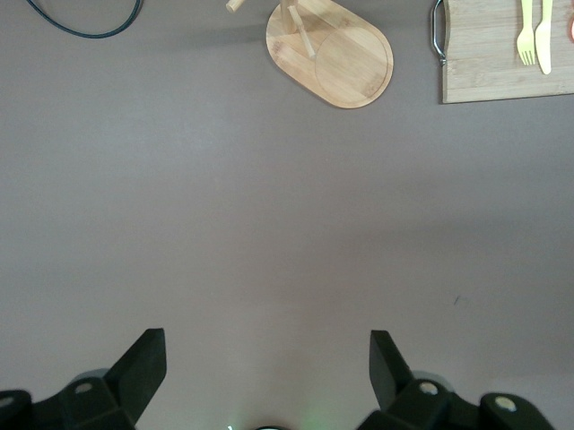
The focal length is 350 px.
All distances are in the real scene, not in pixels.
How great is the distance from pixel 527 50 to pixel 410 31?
0.613ft

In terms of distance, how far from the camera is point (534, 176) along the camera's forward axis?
1.992 ft

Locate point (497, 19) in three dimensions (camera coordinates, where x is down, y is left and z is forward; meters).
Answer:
(-0.315, -0.327, 0.543)

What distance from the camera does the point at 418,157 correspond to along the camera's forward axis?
1.976 feet

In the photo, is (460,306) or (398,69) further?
(460,306)

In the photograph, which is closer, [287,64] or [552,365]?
[287,64]

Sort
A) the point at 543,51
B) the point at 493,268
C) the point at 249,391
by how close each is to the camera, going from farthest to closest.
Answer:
the point at 249,391 > the point at 493,268 > the point at 543,51

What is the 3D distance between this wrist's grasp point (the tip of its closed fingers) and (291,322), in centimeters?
51.7

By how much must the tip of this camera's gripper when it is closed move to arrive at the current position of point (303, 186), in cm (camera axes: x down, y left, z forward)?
(-11.9, -3.5, 44.9)

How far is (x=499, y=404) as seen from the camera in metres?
0.10

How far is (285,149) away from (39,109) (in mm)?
428

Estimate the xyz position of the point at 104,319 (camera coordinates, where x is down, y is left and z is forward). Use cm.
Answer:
(19.4, 35.7, 66.5)

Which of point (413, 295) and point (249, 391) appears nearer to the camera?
point (413, 295)

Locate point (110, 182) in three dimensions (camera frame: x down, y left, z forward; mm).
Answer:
(-65, 318, 614)

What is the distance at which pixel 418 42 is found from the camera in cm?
56.7

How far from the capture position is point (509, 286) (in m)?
0.65

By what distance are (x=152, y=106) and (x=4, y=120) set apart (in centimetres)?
25.9

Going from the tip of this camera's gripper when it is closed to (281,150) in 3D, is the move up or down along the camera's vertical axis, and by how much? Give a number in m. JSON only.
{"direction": "up", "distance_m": 0.180}

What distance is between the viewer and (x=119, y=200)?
2.035 feet

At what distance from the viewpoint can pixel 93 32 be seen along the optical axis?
568mm

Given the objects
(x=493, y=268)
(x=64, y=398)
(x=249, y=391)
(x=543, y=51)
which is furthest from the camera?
(x=249, y=391)

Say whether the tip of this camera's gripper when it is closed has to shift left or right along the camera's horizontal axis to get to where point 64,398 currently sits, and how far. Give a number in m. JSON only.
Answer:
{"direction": "left", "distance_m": 0.057}

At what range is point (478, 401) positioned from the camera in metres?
0.69

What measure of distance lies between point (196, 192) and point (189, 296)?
19.8 cm

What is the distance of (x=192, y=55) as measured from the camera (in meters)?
0.57

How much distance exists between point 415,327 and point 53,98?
2.526ft

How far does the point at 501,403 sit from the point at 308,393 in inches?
26.33
